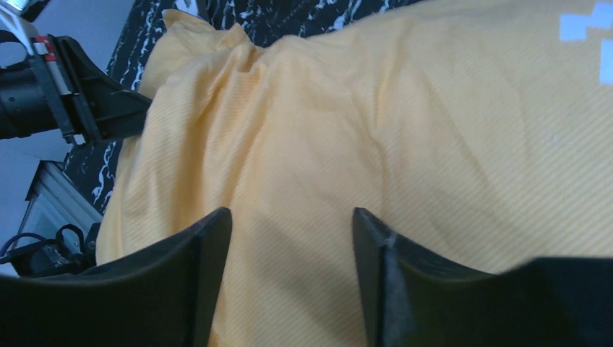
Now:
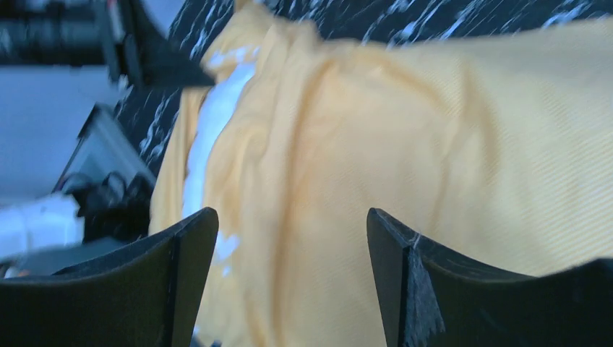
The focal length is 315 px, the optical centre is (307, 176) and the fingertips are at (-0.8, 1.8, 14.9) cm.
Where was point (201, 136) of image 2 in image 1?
[136, 164]
